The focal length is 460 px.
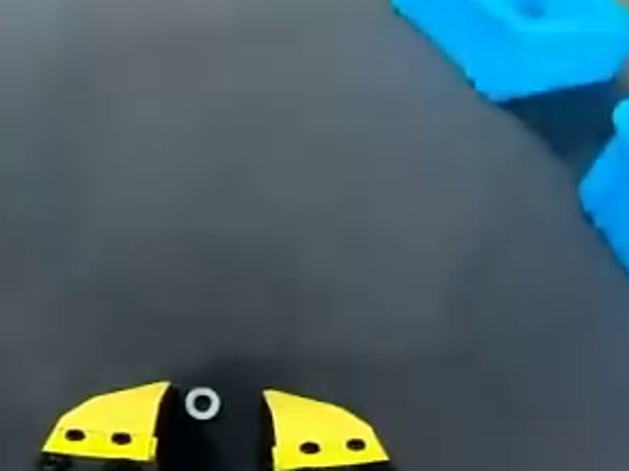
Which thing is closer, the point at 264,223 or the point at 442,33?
the point at 264,223

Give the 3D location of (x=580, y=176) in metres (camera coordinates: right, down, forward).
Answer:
(0.142, -0.025, 0.211)

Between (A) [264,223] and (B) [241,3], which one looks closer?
(A) [264,223]

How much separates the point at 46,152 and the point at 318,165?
112mm

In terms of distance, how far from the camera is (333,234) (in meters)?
0.165

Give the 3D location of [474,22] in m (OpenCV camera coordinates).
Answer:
(0.091, -0.109, 0.217)

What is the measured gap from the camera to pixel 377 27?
0.254 m

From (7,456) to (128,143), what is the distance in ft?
0.420

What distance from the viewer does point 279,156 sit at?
0.182 metres

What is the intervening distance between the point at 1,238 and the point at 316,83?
0.514 feet

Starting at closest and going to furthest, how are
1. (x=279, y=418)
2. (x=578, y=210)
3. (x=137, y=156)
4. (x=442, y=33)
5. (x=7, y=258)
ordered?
1. (x=279, y=418)
2. (x=7, y=258)
3. (x=137, y=156)
4. (x=578, y=210)
5. (x=442, y=33)

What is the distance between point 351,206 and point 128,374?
99mm

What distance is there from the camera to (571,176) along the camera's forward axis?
0.688ft

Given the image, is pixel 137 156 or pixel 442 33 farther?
pixel 442 33

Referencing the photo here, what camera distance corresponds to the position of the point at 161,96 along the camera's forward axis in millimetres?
190

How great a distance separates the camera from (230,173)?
17.2 cm

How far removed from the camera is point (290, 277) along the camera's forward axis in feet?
0.499

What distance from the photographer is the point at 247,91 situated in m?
0.200

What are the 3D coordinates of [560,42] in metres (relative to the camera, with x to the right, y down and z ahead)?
(0.139, -0.096, 0.207)

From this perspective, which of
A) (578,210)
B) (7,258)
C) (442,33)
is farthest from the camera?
(442,33)

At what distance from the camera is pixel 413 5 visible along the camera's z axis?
25.5 cm

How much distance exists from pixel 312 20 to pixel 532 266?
0.180 meters

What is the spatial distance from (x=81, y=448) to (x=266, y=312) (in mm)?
77
